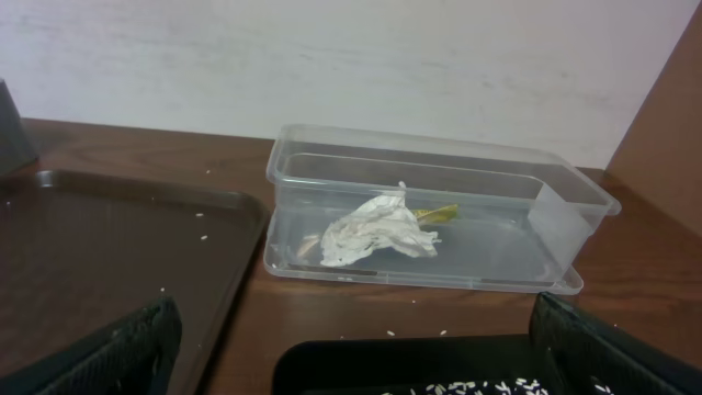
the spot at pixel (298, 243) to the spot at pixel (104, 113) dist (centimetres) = 45.7
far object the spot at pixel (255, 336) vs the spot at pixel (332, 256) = spot at pixel (332, 256)
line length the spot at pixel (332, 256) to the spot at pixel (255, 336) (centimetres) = 10.2
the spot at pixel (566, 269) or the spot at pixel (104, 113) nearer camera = spot at pixel (566, 269)
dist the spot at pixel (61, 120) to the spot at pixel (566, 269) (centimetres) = 74.7
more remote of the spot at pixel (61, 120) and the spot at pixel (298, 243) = spot at pixel (61, 120)
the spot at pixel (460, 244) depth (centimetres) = 34.8
